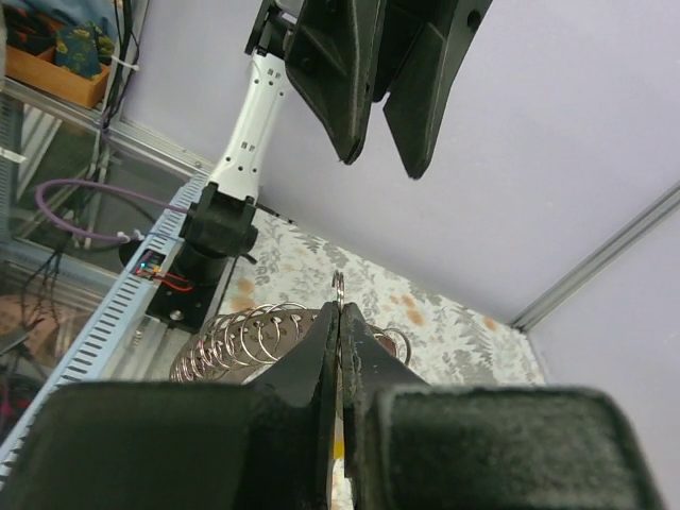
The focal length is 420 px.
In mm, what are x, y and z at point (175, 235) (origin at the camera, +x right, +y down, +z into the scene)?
(-256, -37, 633)

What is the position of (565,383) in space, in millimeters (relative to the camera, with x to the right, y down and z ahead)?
(477, 265, 886)

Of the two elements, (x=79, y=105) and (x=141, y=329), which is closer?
(x=141, y=329)

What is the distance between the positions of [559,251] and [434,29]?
33.92 inches

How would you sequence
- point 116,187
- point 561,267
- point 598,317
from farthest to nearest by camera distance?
1. point 561,267
2. point 598,317
3. point 116,187

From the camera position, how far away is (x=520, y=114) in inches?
29.35

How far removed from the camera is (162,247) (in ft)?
1.984

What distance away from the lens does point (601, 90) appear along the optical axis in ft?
2.354

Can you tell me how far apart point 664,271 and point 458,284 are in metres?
0.400

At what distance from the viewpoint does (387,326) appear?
75.0cm

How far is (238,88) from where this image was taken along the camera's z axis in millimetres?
729

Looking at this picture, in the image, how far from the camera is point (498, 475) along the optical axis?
3.0 centimetres

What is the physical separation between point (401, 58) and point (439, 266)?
77.3 cm

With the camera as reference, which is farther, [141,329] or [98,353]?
[141,329]

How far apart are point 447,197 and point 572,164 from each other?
0.243 metres

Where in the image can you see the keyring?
(337,287)

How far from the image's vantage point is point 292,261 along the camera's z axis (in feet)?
2.414

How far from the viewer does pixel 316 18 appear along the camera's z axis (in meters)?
0.203
